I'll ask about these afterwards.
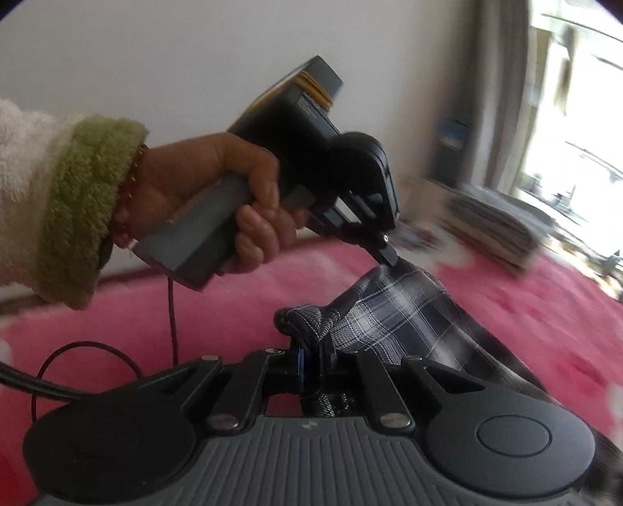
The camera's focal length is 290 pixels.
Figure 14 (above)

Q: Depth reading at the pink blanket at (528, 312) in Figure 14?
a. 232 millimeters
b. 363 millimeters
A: b
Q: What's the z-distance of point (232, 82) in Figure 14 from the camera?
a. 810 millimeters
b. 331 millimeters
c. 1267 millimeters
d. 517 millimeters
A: a
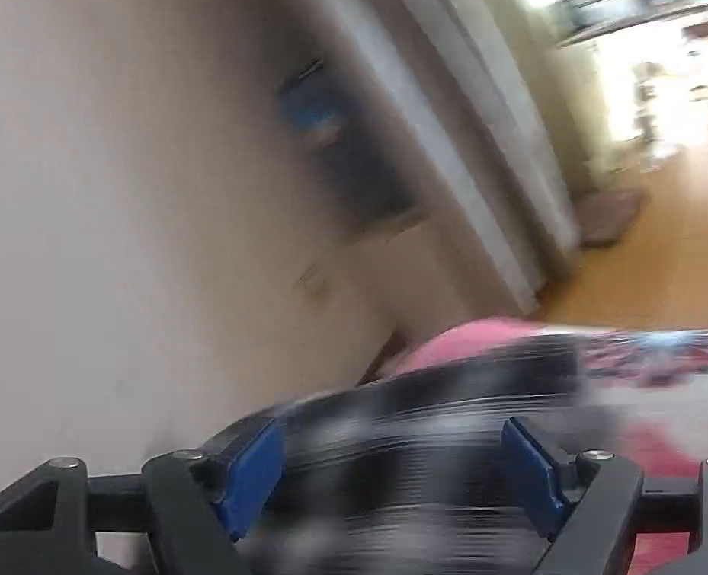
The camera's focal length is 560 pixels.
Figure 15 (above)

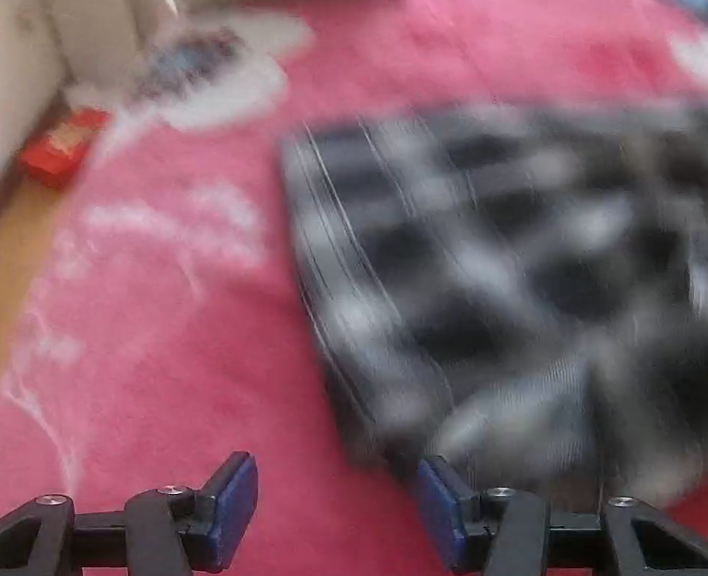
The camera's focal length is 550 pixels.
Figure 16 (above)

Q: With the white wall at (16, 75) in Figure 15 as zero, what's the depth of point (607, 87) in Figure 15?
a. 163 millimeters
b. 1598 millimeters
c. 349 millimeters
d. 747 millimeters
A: d
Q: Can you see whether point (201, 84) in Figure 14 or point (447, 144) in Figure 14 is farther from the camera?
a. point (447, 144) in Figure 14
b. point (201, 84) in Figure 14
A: a
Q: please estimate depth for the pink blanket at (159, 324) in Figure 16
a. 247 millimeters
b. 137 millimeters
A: a
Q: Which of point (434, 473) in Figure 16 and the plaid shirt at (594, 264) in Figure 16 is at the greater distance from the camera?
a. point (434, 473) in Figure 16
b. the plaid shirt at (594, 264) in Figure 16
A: b
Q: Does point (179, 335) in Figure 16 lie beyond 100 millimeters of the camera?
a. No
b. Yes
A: b
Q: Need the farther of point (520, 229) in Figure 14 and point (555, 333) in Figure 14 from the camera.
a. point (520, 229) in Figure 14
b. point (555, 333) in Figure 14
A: a
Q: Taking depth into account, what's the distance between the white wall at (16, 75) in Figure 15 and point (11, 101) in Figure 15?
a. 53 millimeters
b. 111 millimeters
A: a
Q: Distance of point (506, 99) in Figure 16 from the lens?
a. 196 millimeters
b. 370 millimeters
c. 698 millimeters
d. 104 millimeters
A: b
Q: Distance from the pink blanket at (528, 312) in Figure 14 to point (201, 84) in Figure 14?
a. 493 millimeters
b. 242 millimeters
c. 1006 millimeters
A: c
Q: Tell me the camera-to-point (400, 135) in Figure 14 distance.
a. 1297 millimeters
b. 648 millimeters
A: a
